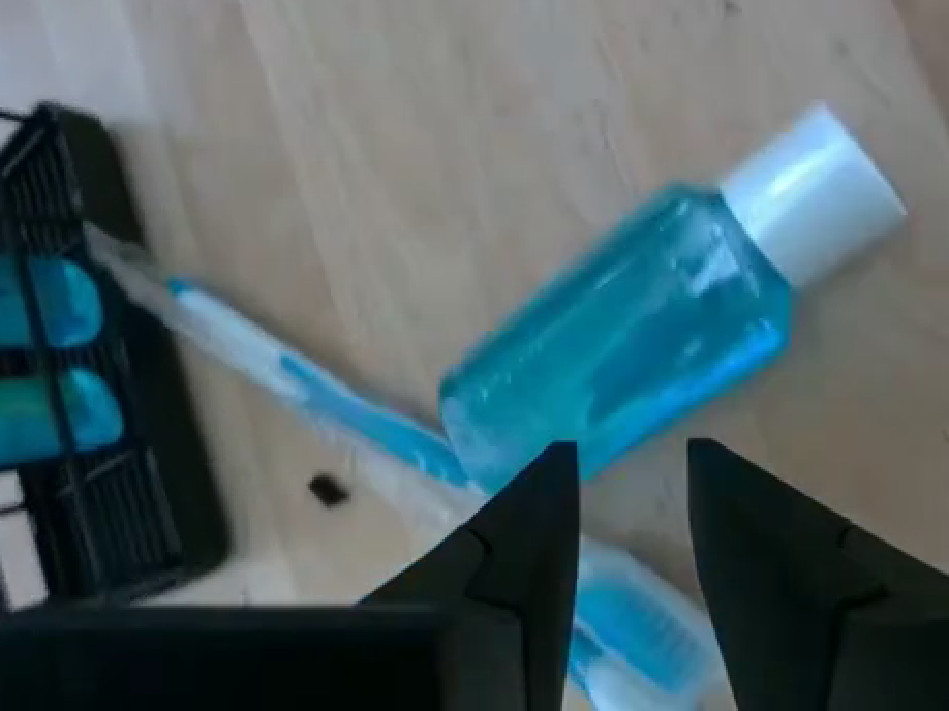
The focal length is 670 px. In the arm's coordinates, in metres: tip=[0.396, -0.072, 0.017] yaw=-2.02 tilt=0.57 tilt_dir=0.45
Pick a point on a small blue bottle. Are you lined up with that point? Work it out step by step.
Small blue bottle: at (658, 321)
Spot straight below the gripper: (660, 447)
Offset right in the picture ≈ 0.002 m
Offset up in the picture ≈ 0.023 m
Picture right, in the arm's axes = (cos(yaw), sin(yaw)) = (cos(-2.02), sin(-2.02)) = (-0.434, -0.901)
Picture up, in the arm's axes = (-sin(yaw), cos(yaw)) = (0.901, -0.434)
Move = offset right · picture right + offset up · picture up = 0.002 · (-0.434, -0.901) + 0.023 · (0.901, -0.434) = (0.020, -0.012) m
New position = tip + move = (0.396, -0.072) + (0.020, -0.012) = (0.416, -0.084) m
Distance to move = √(0.020² + (-0.012)²) = 0.023 m
Lined up (within 0.02 m)? 0.023 ≥ 0.02, so no
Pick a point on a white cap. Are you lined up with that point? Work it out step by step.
White cap: at (815, 205)
Spot straight below the gripper: (660, 447)
Offset right in the picture ≈ 0.028 m
Offset up in the picture ≈ 0.041 m
Picture right, in the arm's axes = (cos(yaw), sin(yaw)) = (cos(-2.02), sin(-2.02)) = (-0.434, -0.901)
Picture up, in the arm's axes = (-sin(yaw), cos(yaw)) = (0.901, -0.434)
Move = offset right · picture right + offset up · picture up = 0.028 · (-0.434, -0.901) + 0.041 · (0.901, -0.434) = (0.025, -0.043) m
New position = tip + move = (0.396, -0.072) + (0.025, -0.043) = (0.421, -0.115) m
Distance to move = √(0.025² + (-0.043)²) = 0.050 m
Lined up (within 0.02 m)? 0.050 ≥ 0.02, so no
